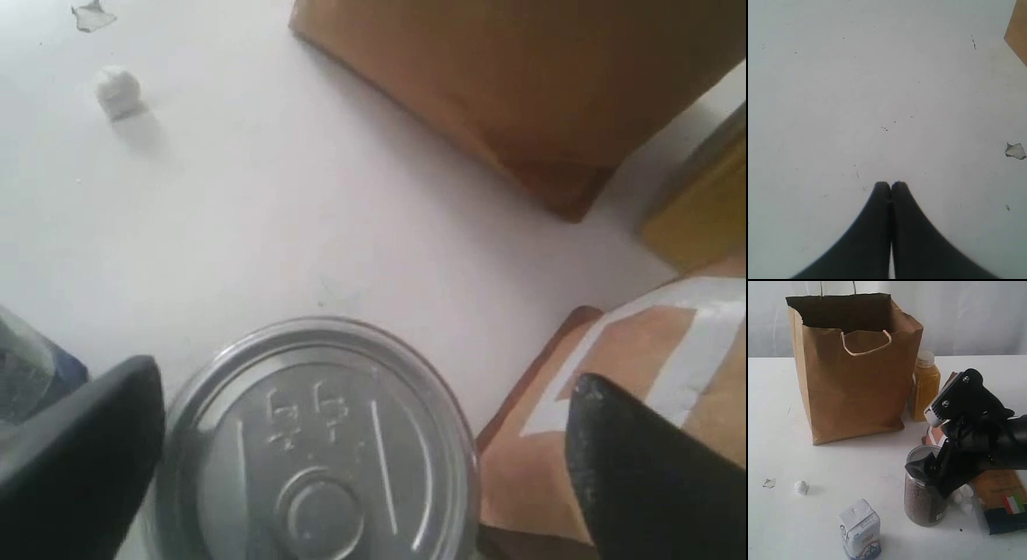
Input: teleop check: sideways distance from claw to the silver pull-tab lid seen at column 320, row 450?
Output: left by 1.1 cm
